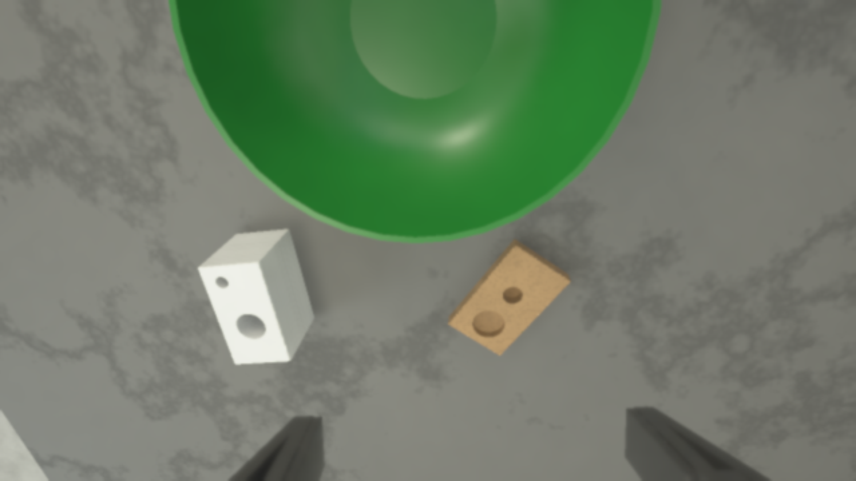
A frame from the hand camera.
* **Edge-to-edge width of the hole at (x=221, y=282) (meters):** 0.008 meters
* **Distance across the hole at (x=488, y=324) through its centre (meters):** 0.022 meters
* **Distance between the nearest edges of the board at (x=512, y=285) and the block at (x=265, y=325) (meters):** 0.097 meters
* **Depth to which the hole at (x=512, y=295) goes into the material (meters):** 0.008 meters
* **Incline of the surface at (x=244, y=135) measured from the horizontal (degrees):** 81 degrees
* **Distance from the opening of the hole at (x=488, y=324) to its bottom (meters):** 0.006 meters
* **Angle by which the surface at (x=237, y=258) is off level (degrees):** 89 degrees
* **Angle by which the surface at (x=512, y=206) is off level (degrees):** 80 degrees
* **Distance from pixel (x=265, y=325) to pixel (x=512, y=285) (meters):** 0.155 meters
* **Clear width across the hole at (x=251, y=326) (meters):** 0.019 meters
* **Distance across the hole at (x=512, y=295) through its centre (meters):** 0.013 meters
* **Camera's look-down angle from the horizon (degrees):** 65 degrees
